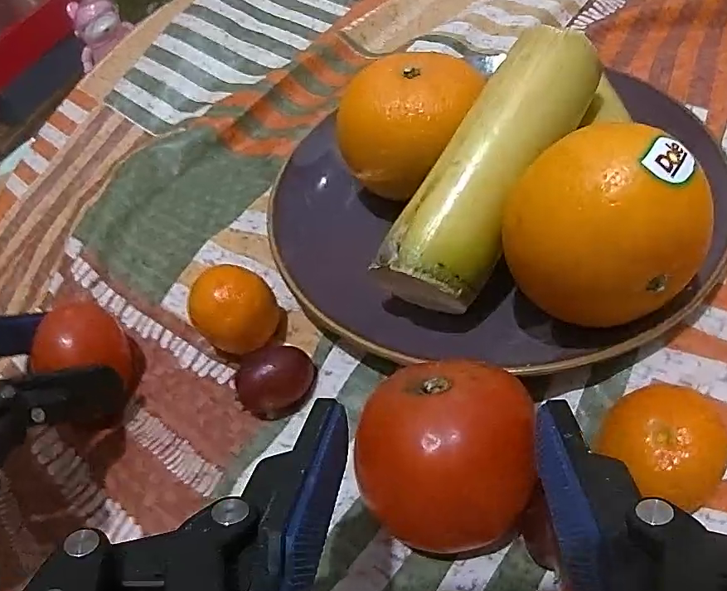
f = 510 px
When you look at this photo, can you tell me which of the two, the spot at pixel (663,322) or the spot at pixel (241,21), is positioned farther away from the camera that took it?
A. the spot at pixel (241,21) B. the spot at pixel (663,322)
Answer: A. the spot at pixel (241,21)
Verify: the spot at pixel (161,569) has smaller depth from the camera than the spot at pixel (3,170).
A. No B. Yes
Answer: B. Yes
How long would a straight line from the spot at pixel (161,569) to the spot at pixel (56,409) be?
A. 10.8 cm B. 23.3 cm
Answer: A. 10.8 cm
